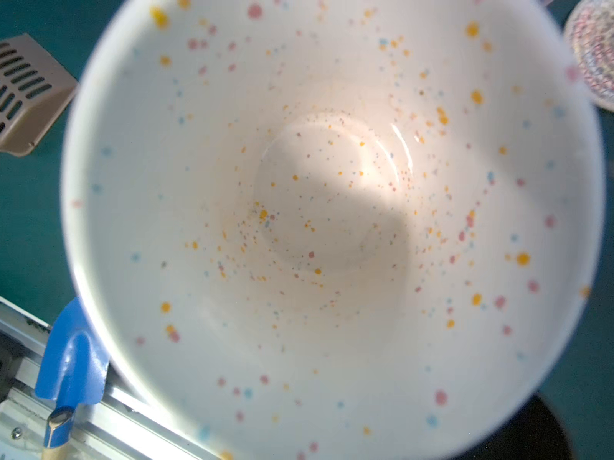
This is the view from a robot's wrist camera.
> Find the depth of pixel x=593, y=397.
Pixel x=593, y=397 is at a depth of 20.7 cm.
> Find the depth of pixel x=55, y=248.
Pixel x=55, y=248 is at a depth of 27.1 cm.
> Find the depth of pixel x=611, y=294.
Pixel x=611, y=294 is at a depth of 20.3 cm.
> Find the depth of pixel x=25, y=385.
Pixel x=25, y=385 is at a depth of 27.6 cm.
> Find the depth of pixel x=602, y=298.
Pixel x=602, y=298 is at a depth of 20.4 cm.
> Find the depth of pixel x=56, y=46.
Pixel x=56, y=46 is at a depth of 27.0 cm.
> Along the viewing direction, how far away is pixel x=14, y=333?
The distance from the camera to pixel x=14, y=333 comes out to 27.5 cm.
